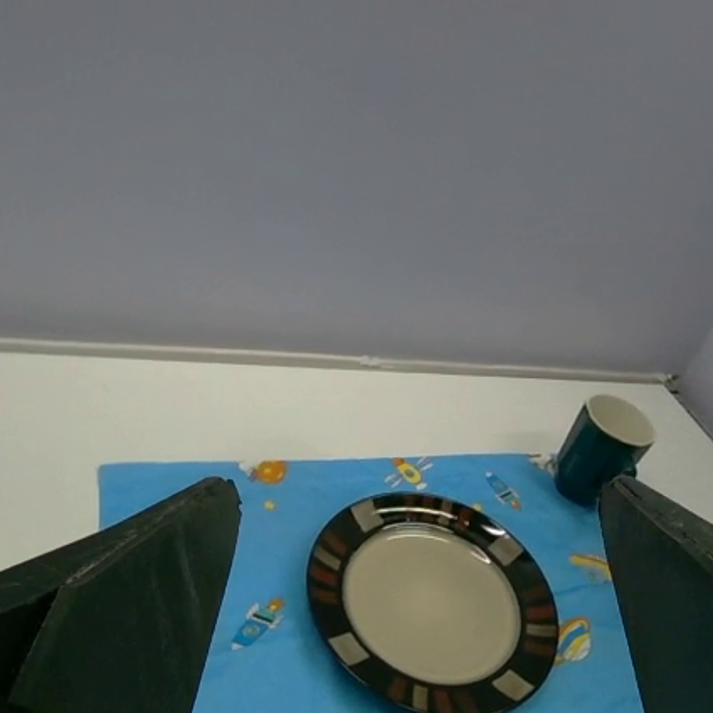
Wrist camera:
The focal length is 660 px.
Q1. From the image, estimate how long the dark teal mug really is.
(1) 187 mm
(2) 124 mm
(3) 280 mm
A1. (2) 124 mm

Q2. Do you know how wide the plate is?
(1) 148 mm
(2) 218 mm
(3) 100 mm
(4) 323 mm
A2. (2) 218 mm

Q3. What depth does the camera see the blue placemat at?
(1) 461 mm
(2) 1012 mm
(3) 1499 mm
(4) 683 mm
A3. (1) 461 mm

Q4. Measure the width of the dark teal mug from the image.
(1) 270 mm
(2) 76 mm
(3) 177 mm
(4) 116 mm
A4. (2) 76 mm

